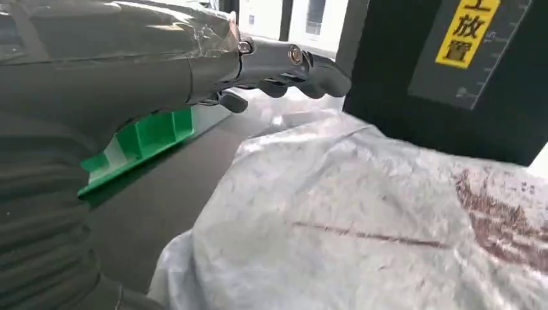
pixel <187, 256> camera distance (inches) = 7.1
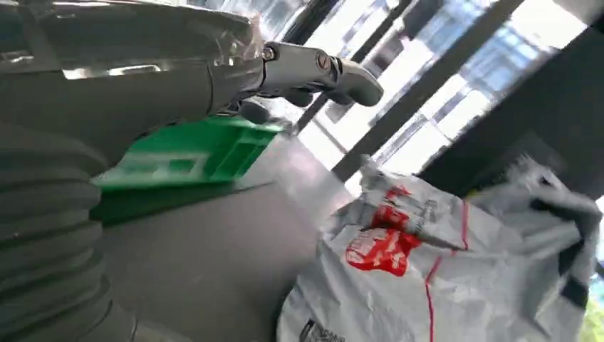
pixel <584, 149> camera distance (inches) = 10.0
